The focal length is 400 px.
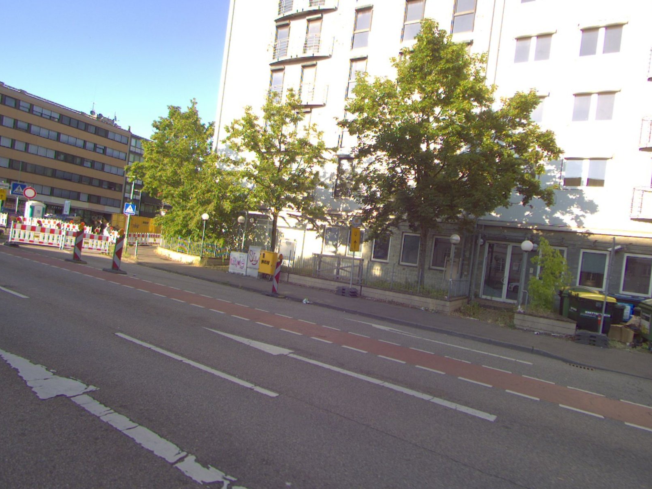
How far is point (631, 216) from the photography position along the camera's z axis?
53.4 ft

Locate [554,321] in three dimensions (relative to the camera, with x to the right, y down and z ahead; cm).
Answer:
(703, 229, 1233)

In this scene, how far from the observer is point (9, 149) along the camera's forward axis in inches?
2321

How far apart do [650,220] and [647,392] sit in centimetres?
1197

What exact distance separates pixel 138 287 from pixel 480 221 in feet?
49.6

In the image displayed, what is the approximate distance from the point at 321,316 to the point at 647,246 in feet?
46.3

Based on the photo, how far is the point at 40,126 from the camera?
62137 millimetres

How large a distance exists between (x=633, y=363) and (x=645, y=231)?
8908 millimetres

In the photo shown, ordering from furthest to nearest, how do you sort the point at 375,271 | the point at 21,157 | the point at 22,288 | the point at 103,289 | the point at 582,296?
the point at 21,157 → the point at 375,271 → the point at 582,296 → the point at 103,289 → the point at 22,288

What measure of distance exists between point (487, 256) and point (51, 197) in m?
68.7

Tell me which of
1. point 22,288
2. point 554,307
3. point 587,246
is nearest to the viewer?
point 22,288

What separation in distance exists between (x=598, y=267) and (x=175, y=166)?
2314 cm

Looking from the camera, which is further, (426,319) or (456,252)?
(456,252)

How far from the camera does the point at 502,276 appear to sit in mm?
18773

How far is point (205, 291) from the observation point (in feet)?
41.1

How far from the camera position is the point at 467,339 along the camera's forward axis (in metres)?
10.7

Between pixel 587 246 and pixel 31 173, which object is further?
pixel 31 173

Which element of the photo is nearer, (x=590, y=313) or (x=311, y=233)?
(x=590, y=313)

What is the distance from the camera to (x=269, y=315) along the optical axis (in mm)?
9550

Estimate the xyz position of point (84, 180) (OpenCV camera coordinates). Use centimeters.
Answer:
(-4100, -1048, 6875)

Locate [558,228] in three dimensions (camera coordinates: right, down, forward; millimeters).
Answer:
(10156, -660, 17611)

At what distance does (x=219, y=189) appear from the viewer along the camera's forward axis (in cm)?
2422

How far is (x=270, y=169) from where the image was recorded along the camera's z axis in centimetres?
1915
